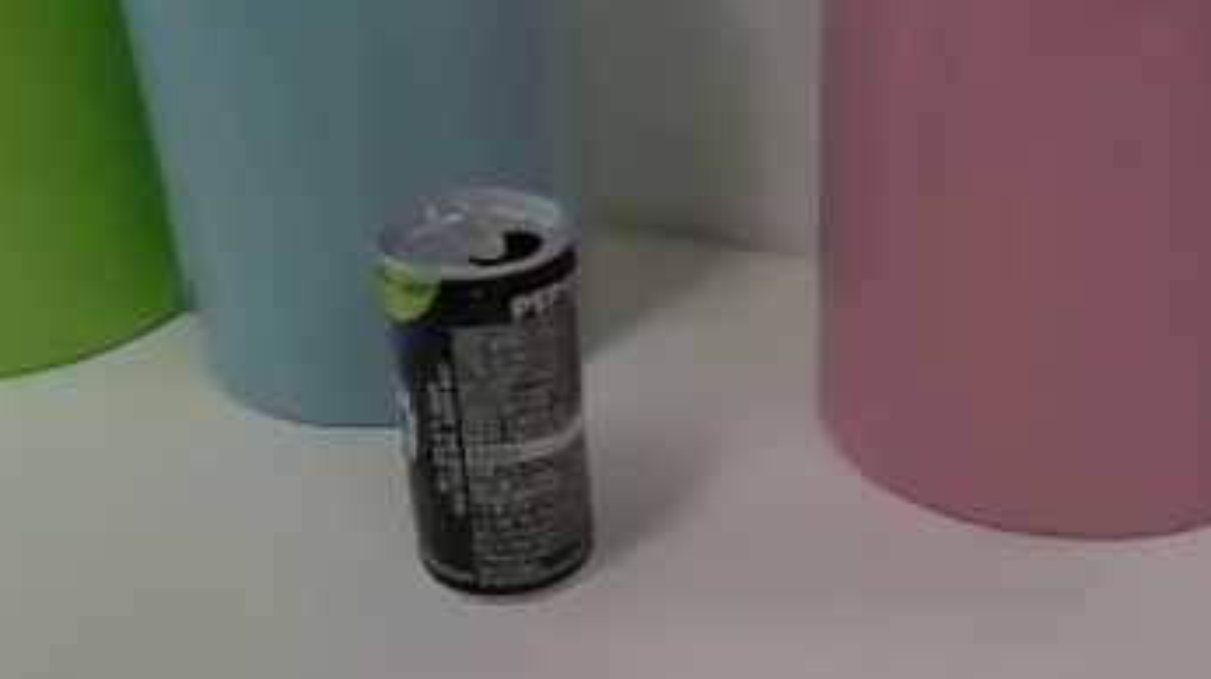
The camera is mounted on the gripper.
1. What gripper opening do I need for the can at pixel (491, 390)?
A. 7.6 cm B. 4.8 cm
B
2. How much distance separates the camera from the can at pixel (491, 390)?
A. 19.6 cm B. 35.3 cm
B
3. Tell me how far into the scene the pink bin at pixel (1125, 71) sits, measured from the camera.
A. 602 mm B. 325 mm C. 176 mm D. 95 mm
B
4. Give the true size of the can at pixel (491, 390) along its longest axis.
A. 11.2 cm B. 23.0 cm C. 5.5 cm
A
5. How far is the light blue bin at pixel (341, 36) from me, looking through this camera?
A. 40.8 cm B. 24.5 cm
A
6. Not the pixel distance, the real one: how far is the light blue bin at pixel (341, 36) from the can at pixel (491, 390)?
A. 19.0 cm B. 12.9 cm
B
